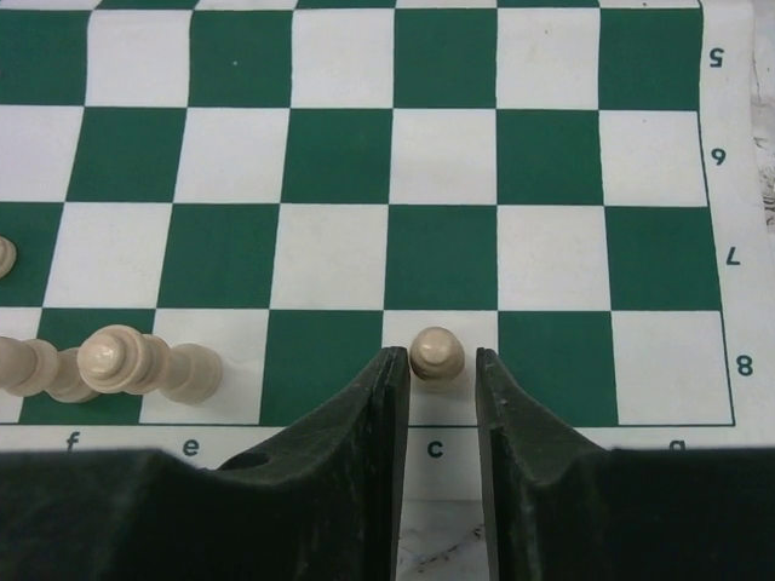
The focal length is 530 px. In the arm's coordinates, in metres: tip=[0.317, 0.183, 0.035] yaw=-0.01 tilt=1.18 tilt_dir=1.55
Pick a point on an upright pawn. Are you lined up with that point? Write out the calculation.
Upright pawn: at (436, 351)
Going straight down, the gripper lands at: (441, 360)
Error right in the image ~ -0.002 m
Error up in the image ~ 0.002 m
Image right, in the arm's axes = (cos(yaw), sin(yaw)) = (cos(-0.01), sin(-0.01)) = (1.000, -0.010)
Image up, in the arm's axes = (-sin(yaw), cos(yaw)) = (0.010, 1.000)
Move = error right * image right + error up * image up = -0.002 * (1.000, -0.010) + 0.002 * (0.010, 1.000) = (-0.002, 0.002) m
Target = tip + move = (0.317, 0.183) + (-0.002, 0.002) = (0.315, 0.185) m
Length of the move = sqrt((-0.002)**2 + 0.002**2) = 0.003 m
Lined up (within 0.02 m)? 0.003 < 0.02, so yes
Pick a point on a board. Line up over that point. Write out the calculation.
Board: at (329, 157)
Going straight down, the gripper lands at: (441, 360)
Error right in the image ~ -0.040 m
Error up in the image ~ 0.074 m
Image right, in the arm's axes = (cos(yaw), sin(yaw)) = (cos(-0.01), sin(-0.01)) = (1.000, -0.010)
Image up, in the arm's axes = (-sin(yaw), cos(yaw)) = (0.010, 1.000)
Move = error right * image right + error up * image up = -0.040 * (1.000, -0.010) + 0.074 * (0.010, 1.000) = (-0.039, 0.074) m
Target = tip + move = (0.317, 0.183) + (-0.039, 0.074) = (0.278, 0.257) m
Length of the move = sqrt((-0.039)**2 + 0.074**2) = 0.084 m
Lined up before the move (within 0.02 m)? 0.084 >= 0.02, so no
